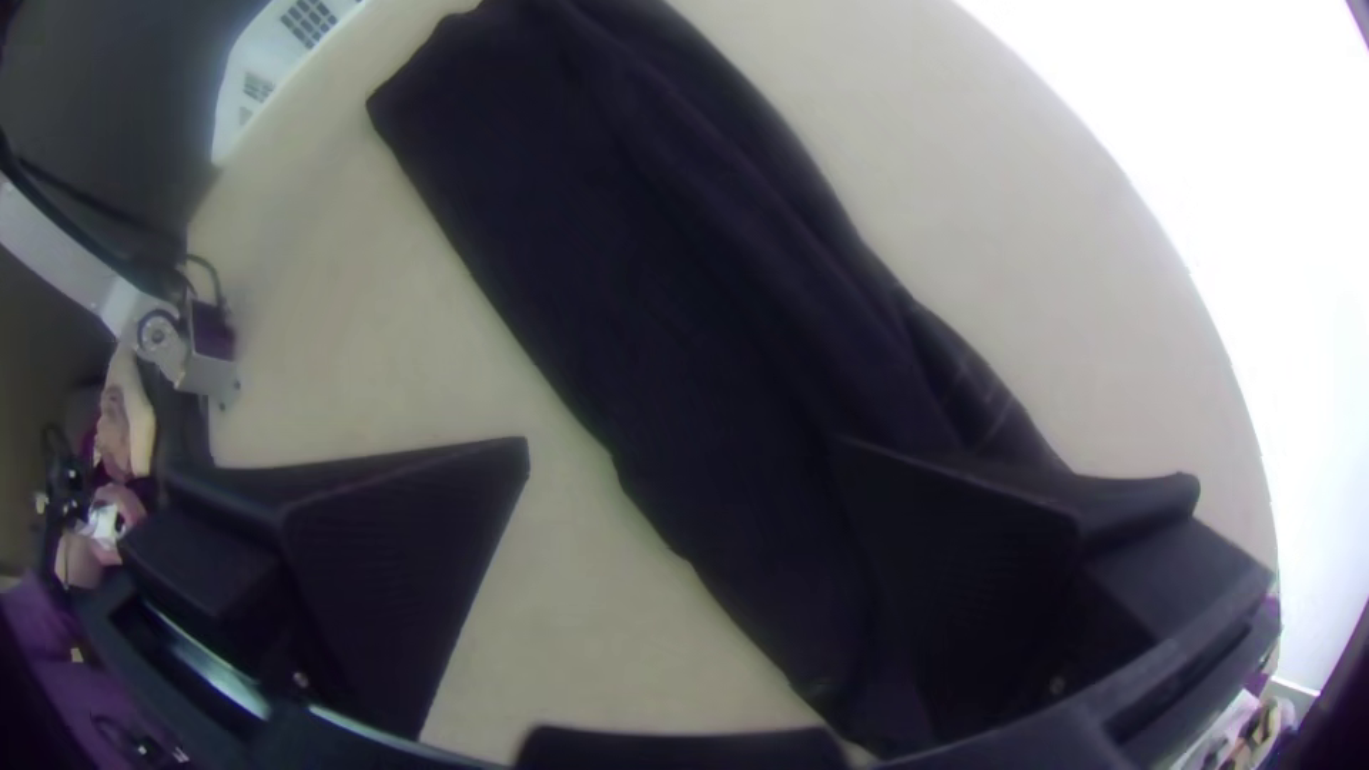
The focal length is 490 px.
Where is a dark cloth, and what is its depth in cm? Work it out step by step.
Position in the image: (729, 341)
Edge pixels: (608, 448), (859, 237)
Size in pixels = √((859 - 608)² + (448 - 237)²) = 328 px
Real size ≈ 16.1 cm
Distance from the camera = focal length × real size / size in pixels = 490 × 16.1 / 328 = 24.1 cm
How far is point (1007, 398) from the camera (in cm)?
18.9
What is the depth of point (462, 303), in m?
0.272
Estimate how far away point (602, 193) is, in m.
0.261
